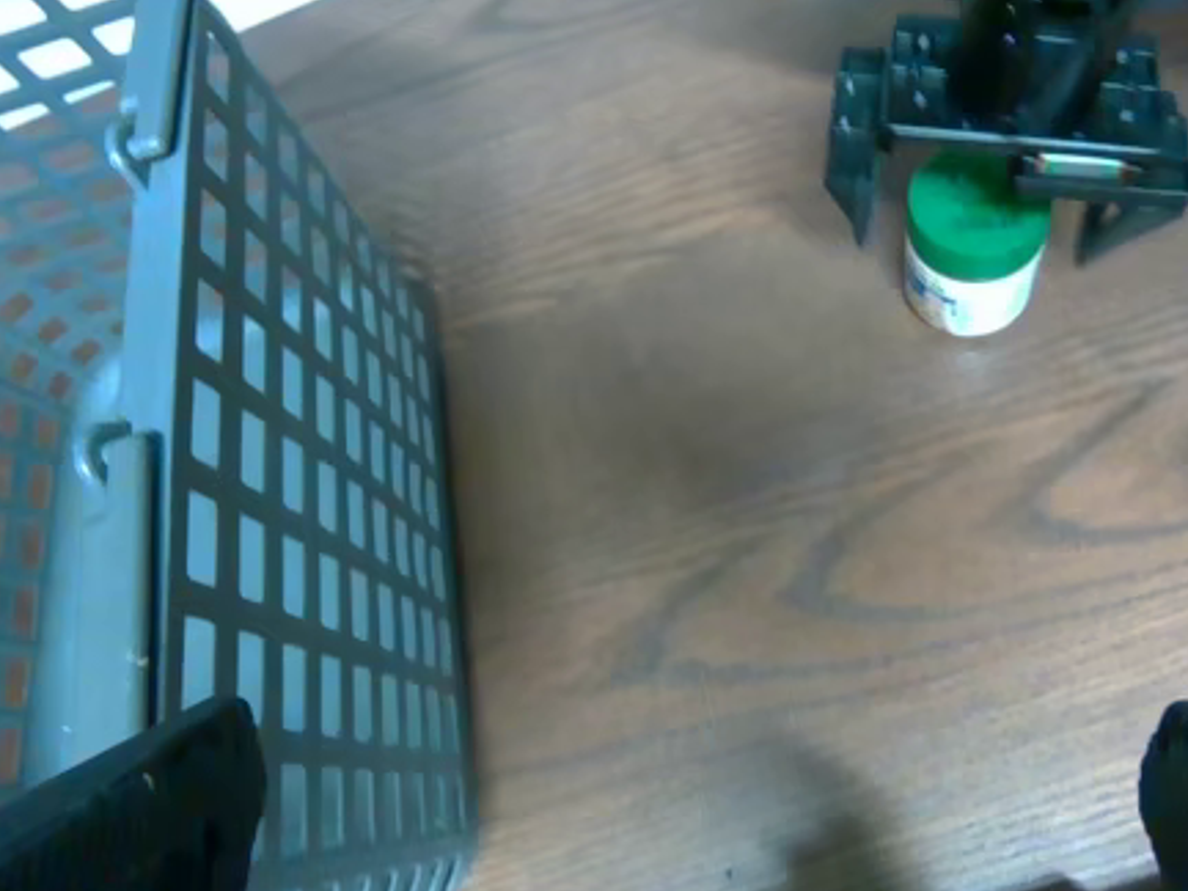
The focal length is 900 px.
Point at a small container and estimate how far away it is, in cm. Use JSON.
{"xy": [977, 226], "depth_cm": 38.6}
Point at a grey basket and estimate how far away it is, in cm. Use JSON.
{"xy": [138, 518], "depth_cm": 20.1}
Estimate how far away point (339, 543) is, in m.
0.326
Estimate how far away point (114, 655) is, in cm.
18.8
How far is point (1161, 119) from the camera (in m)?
0.336
